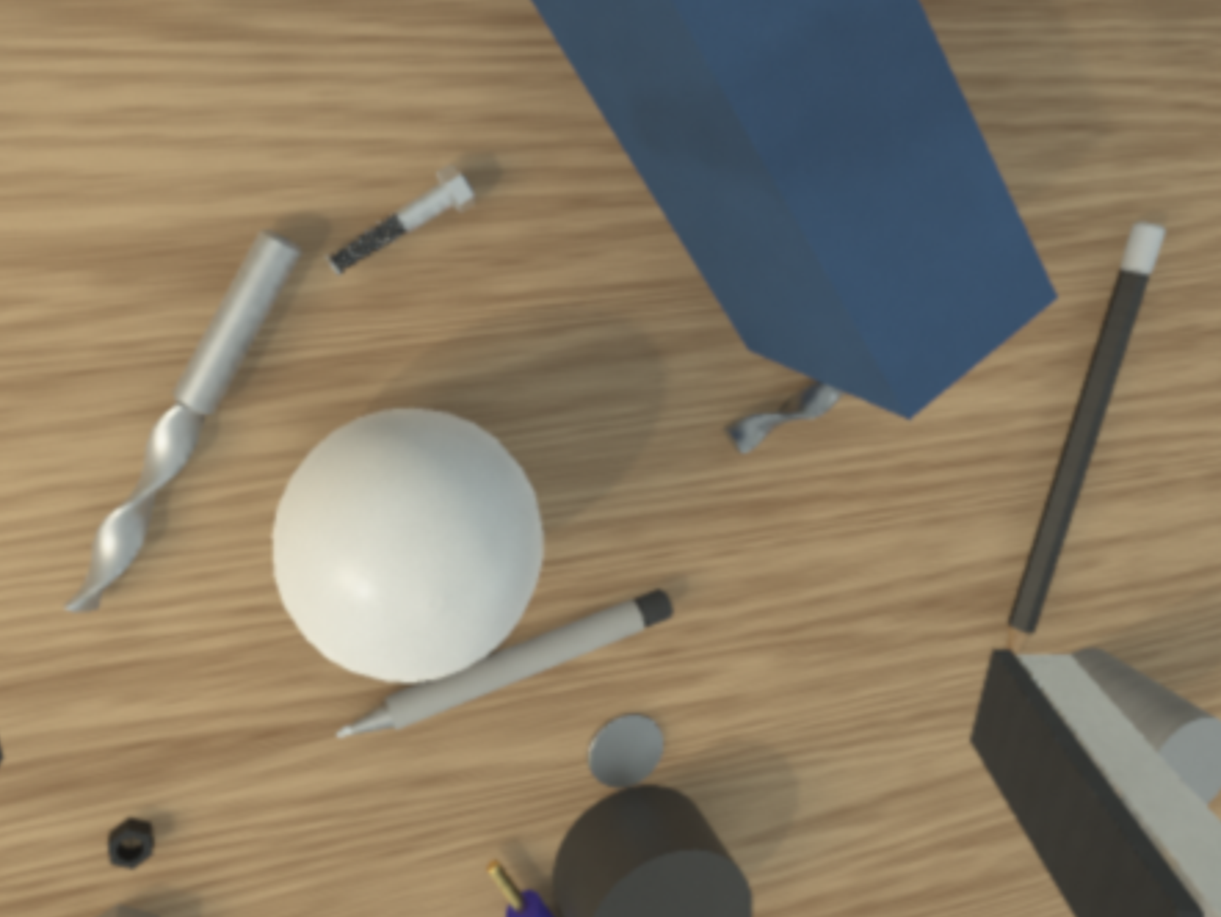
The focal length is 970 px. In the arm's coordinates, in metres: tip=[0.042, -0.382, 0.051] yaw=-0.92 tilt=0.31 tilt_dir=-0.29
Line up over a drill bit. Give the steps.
Drill bit: at (191, 407)
Where the gripper would land: (341, 366)
Gap right in the image: about -0.032 m
Gap up in the image: about -0.004 m
Image right, in the arm's axes = (cos(yaw), sin(yaw)) = (cos(-0.92), sin(-0.92)) = (0.606, -0.796)
Image up, in the arm's axes = (-sin(yaw), cos(yaw)) = (0.796, 0.606)
Move = gap right * image right + gap up * image up = -0.032 * (0.606, -0.796) + (-0.004) * (0.796, 0.606) = (-0.023, 0.023) m
Goal = tip + move = (0.042, -0.382) + (-0.023, 0.023) = (0.019, -0.359) m
Distance to move = sqrt((-0.023)^2 + 0.023^2) = 0.033 m
Already lined up (within 0.02 m)? 0.033 >= 0.02, so no
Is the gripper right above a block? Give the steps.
Block: at (791, 103)
Where the gripper would land: (341, 366)
Gap right in the image: about 0.074 m
Gap up in the image: about 0.058 m
Image right, in the arm's axes = (cos(yaw), sin(yaw)) = (cos(-0.92), sin(-0.92)) = (0.606, -0.796)
Image up, in the arm's axes = (-sin(yaw), cos(yaw)) = (0.796, 0.606)
Move = gap right * image right + gap up * image up = 0.074 * (0.606, -0.796) + 0.058 * (0.796, 0.606) = (0.091, -0.024) m
Goal = tip + move = (0.042, -0.382) + (0.091, -0.024) = (0.133, -0.406) m
Distance to move = sqrt(0.091^2 + (-0.024)^2) = 0.094 m
Lined up (within 0.02 m)? 0.094 >= 0.02, so no
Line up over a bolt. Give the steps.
Bolt: at (407, 216)
Where the gripper would land: (341, 366)
Gap right in the image: about 0.015 m
Gap up in the image: about 0.035 m
Image right, in the arm's axes = (cos(yaw), sin(yaw)) = (cos(-0.92), sin(-0.92)) = (0.606, -0.796)
Image up, in the arm's axes = (-sin(yaw), cos(yaw)) = (0.796, 0.606)
Move = gap right * image right + gap up * image up = 0.015 * (0.606, -0.796) + 0.035 * (0.796, 0.606) = (0.037, 0.009) m
Goal = tip + move = (0.042, -0.382) + (0.037, 0.009) = (0.079, -0.373) m
Distance to move = sqrt(0.037^2 + 0.009^2) = 0.038 m
Already lined up (within 0.02 m)? 0.038 >= 0.02, so no
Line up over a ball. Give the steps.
Ball: at (407, 545)
Where the gripper would land: (341, 366)
Gap right in the image: about 0.006 m
Gap up in the image: about -0.021 m
Image right, in the arm's axes = (cos(yaw), sin(yaw)) = (cos(-0.92), sin(-0.92)) = (0.606, -0.796)
Image up, in the arm's axes = (-sin(yaw), cos(yaw)) = (0.796, 0.606)
Move = gap right * image right + gap up * image up = 0.006 * (0.606, -0.796) + (-0.021) * (0.796, 0.606) = (-0.013, -0.018) m
Goal = tip + move = (0.042, -0.382) + (-0.013, -0.018) = (0.029, -0.400) m
Distance to move = sqrt((-0.013)^2 + (-0.018)^2) = 0.022 m
Already lined up (within 0.02 m)? 0.022 >= 0.02, so no
